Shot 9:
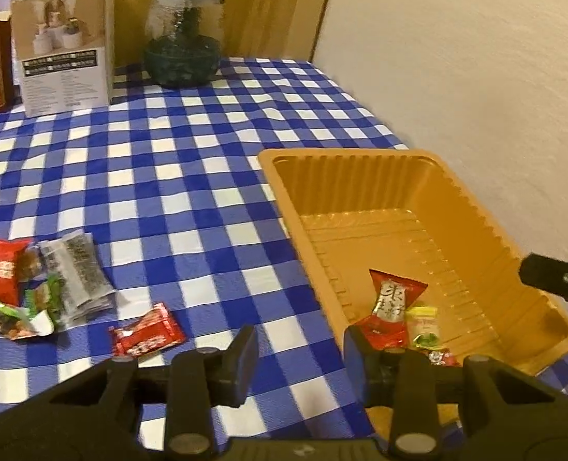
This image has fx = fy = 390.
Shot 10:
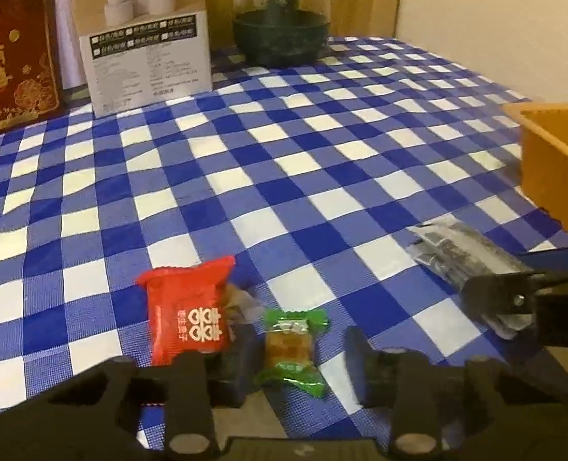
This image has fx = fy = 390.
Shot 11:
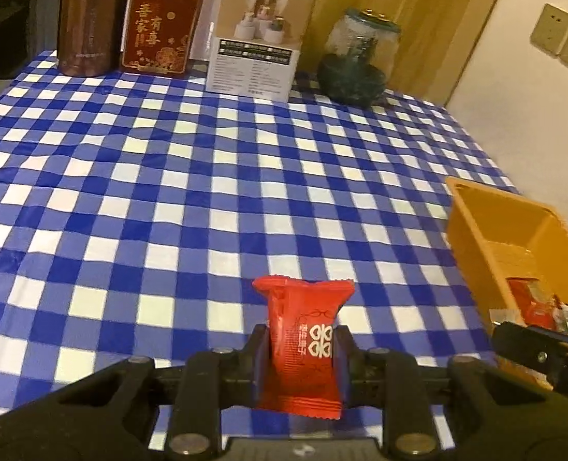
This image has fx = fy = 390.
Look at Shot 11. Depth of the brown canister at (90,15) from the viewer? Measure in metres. As far as I can tell, the brown canister at (90,15) is 0.47 m from the camera.
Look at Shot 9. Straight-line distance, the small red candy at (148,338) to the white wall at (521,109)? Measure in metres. Straight-line distance, the small red candy at (148,338) to the white wall at (521,109): 0.45 m.
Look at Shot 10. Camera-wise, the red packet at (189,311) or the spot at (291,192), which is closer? Weighing the red packet at (189,311) against the spot at (291,192) for camera distance, the nearer is the red packet at (189,311).
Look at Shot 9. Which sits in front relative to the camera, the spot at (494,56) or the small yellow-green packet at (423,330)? Between the spot at (494,56) and the small yellow-green packet at (423,330), the lens is nearest to the small yellow-green packet at (423,330).
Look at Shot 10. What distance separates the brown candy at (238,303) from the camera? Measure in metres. Seen from the camera, the brown candy at (238,303) lies at a depth of 0.19 m.
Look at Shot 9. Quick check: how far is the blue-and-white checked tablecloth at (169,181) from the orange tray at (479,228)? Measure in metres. A string stretched from the blue-and-white checked tablecloth at (169,181) to the orange tray at (479,228) would measure 0.33 m.
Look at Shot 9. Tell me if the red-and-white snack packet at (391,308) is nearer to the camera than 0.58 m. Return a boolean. true
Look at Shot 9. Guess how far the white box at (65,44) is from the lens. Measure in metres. Measured from the camera, the white box at (65,44) is 0.42 m away.
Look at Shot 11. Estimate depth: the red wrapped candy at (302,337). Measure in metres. From the lens, the red wrapped candy at (302,337) is about 0.15 m away.
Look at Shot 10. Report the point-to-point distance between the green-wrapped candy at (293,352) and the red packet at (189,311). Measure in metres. distance from the green-wrapped candy at (293,352) to the red packet at (189,311) is roughly 0.05 m
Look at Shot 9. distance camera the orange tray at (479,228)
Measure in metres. Looking through the camera, the orange tray at (479,228) is about 0.36 m away.
